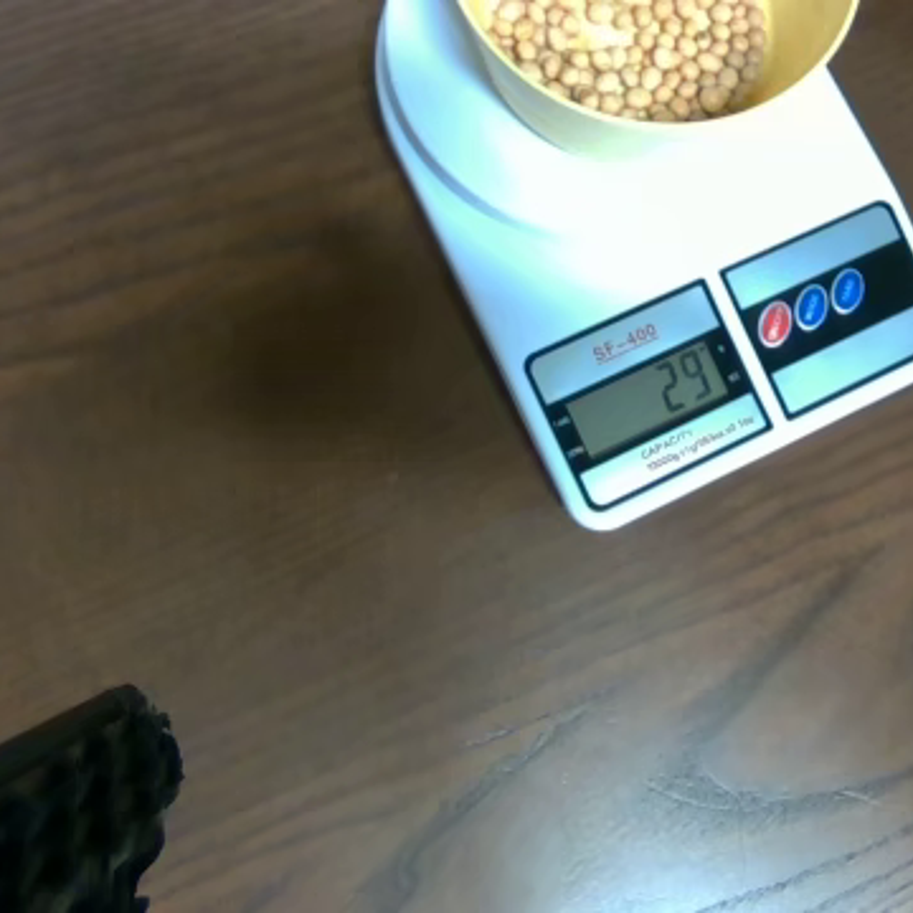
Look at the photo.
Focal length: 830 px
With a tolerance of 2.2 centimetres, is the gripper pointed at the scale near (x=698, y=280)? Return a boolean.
false
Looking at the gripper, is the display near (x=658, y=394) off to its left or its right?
right
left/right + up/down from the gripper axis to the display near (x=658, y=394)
right: 0.030 metres and down: 0.028 metres
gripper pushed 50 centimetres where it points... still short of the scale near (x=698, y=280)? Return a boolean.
false
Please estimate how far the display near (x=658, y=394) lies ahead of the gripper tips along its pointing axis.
0.182 metres
